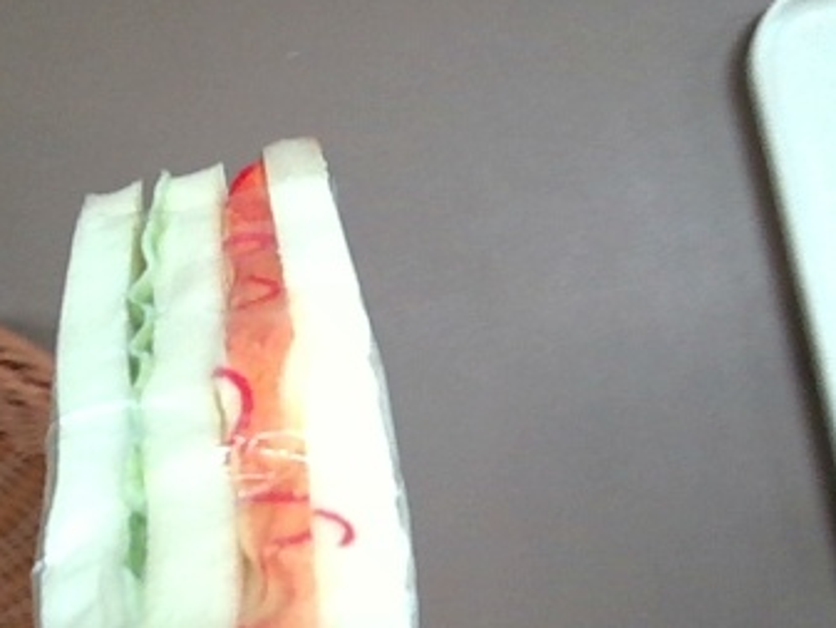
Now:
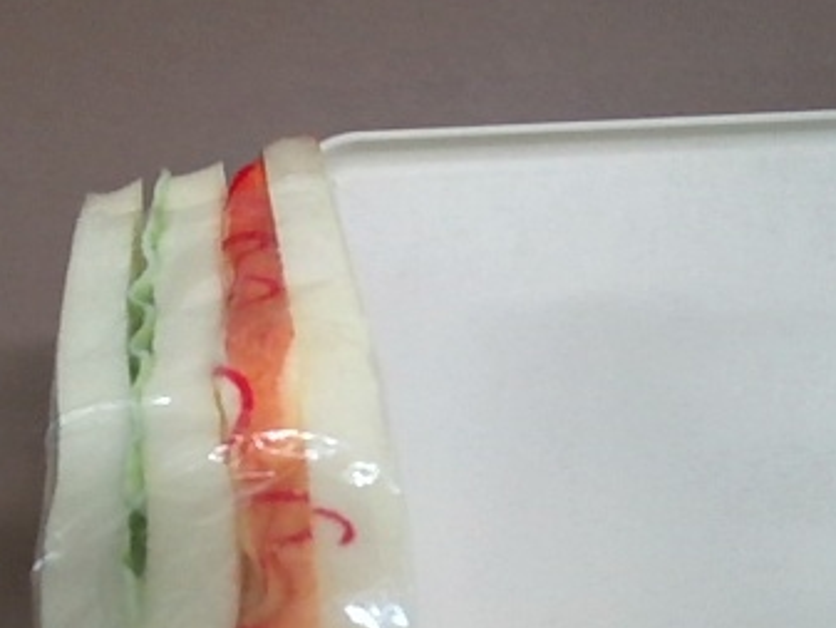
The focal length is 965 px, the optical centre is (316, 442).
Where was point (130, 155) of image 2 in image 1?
[614, 27]
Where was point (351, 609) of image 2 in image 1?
moved
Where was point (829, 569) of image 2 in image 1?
out of view
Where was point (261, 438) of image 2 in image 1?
moved
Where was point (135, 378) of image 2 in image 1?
moved
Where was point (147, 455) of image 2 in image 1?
moved
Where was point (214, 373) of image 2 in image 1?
moved
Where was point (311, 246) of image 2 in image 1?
moved
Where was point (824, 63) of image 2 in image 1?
out of view
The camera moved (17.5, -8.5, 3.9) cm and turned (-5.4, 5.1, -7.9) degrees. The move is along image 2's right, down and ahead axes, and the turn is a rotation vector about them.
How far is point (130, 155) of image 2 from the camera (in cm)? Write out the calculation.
Match in image 1: (614, 27)
Lens distortion: small
Without the rotation = (614, 27) rotated by (5.4, -5.1, 7.9) degrees = (594, -32)
Shift in x = 594 - 130 = 464 px
Pixels from centre = 594 - 316 = 278 px
Depth = (focal length * move right - pixels from centre * move ahead) / shift = (965 * 17.5 - 278 * 3.9) / 464 = (16887.5 - 1084.2) / 464 = 15803.3 / 464 = 34.1 cm
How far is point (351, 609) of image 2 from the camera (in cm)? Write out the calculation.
Match in image 1: it moved, so can't triangulate
Estimated depth: about 12.4 cm
